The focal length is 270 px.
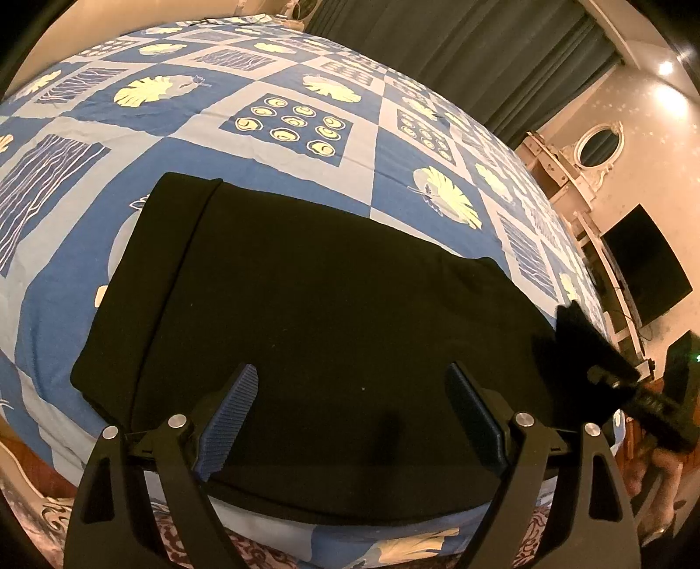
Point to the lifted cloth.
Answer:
(581, 340)

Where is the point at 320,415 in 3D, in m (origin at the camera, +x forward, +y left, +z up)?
(0.119, 0.014, -0.058)

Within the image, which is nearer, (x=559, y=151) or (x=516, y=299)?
(x=516, y=299)

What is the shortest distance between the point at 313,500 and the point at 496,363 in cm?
17.9

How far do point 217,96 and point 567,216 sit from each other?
261.3 cm

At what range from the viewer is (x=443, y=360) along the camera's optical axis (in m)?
0.172

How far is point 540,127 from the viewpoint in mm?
2122

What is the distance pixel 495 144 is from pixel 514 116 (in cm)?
202.4

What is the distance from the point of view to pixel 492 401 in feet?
0.252

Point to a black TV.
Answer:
[646,266]

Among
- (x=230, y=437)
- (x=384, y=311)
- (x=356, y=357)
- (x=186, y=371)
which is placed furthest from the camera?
(x=384, y=311)

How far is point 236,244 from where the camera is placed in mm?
138

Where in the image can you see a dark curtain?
[460, 47]

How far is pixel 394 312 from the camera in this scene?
172 mm

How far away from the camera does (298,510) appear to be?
86 millimetres

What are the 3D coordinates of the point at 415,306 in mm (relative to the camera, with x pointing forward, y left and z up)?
(184, -46, -9)

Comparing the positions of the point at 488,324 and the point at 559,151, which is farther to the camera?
the point at 559,151

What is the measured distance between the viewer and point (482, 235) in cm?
34.8

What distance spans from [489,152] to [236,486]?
3.589ft

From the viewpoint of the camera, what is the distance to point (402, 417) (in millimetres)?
135

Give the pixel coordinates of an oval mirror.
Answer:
(600, 143)
